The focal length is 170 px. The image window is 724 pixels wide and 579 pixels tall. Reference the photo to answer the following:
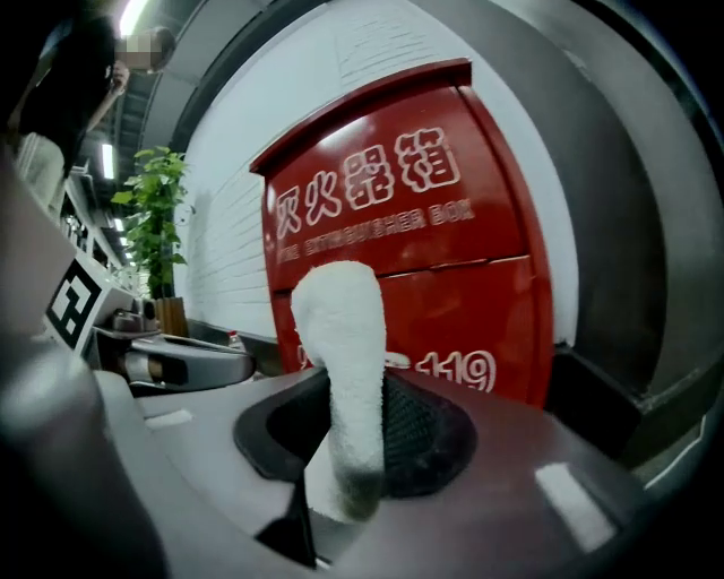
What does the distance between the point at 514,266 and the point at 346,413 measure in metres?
0.162

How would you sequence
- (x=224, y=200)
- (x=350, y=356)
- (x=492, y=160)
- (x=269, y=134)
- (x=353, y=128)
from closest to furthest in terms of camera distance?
(x=350, y=356), (x=492, y=160), (x=353, y=128), (x=269, y=134), (x=224, y=200)

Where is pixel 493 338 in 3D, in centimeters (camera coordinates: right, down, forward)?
(11.4, 4.8, 12.2)

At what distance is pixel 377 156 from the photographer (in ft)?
0.512

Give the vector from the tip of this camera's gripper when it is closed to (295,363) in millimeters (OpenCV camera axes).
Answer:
(-91, 66, 121)

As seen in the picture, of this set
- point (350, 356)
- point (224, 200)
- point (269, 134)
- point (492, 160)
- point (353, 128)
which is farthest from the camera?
point (224, 200)

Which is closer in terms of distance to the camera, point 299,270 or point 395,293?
point 395,293

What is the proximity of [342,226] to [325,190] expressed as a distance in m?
0.055

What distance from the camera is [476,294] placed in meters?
0.129

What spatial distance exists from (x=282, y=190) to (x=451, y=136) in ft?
0.749

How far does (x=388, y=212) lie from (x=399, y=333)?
0.383ft

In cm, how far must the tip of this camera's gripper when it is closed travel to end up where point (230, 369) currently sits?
10.1

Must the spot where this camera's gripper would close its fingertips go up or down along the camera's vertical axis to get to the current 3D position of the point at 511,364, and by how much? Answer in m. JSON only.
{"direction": "down", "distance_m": 0.020}

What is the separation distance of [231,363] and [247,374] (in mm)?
20

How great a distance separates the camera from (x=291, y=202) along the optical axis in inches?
8.34

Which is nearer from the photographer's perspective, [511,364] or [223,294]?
[511,364]

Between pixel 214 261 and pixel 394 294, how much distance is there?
1.179 m

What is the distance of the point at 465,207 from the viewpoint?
0.414 ft

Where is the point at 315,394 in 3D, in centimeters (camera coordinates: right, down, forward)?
(-2.3, 5.4, 7.2)

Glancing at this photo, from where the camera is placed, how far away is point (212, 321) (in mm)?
939

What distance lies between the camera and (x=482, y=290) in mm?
126

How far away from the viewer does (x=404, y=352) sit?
0.156 metres

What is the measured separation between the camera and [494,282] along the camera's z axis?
0.121 m

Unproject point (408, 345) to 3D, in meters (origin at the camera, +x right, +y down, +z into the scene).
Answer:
(0.045, 0.060, 0.155)

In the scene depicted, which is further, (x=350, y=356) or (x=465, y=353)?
(x=465, y=353)

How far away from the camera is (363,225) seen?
0.167 m

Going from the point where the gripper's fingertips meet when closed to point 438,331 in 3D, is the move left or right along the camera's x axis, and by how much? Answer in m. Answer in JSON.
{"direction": "right", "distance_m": 0.076}
